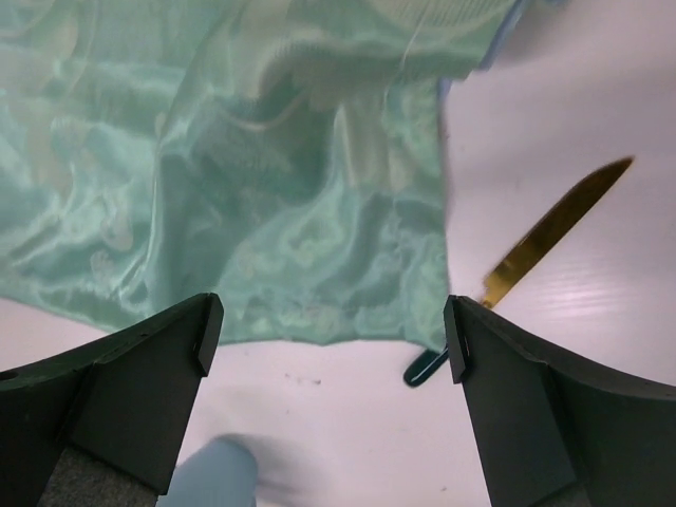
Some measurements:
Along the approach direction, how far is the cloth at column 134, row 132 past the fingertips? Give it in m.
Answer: 0.175m
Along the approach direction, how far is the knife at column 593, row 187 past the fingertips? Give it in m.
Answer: 0.092m
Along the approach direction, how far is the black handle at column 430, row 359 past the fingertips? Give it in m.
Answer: 0.046m
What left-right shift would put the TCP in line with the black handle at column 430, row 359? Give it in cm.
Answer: 6.3cm to the right
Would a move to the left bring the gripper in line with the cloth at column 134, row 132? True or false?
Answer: True
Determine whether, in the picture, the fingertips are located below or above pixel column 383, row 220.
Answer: Below
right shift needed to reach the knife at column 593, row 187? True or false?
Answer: True
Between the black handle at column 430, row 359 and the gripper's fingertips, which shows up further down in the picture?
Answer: The black handle at column 430, row 359
